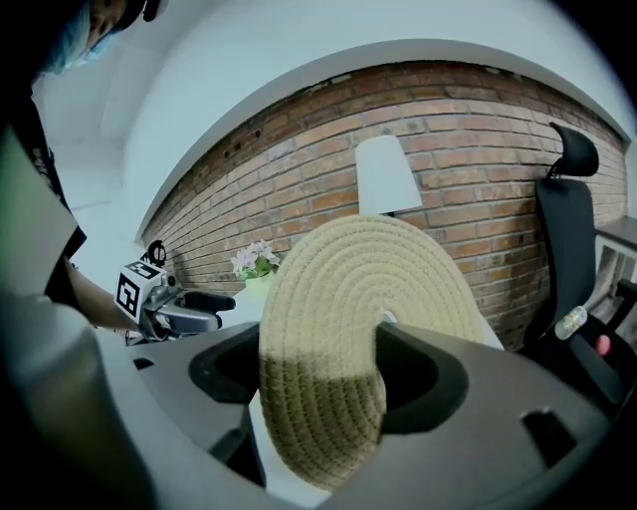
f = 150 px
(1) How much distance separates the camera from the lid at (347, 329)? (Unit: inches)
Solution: 4.0
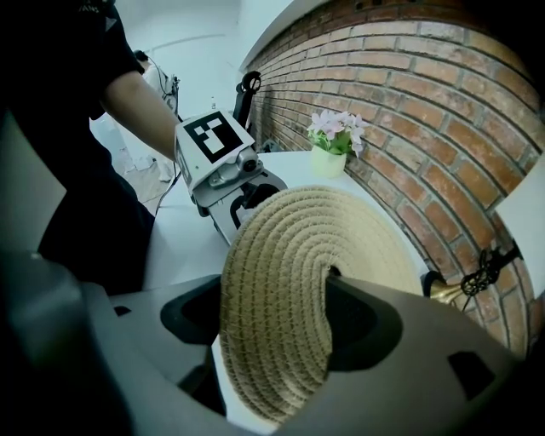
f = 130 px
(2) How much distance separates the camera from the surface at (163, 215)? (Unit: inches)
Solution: 10.0
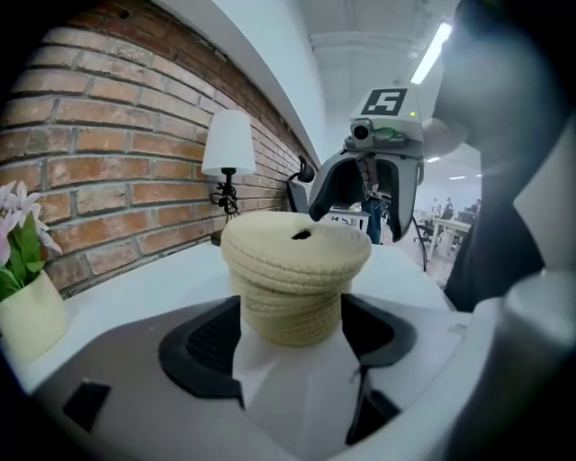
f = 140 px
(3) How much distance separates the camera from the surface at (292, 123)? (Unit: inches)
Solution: 34.1
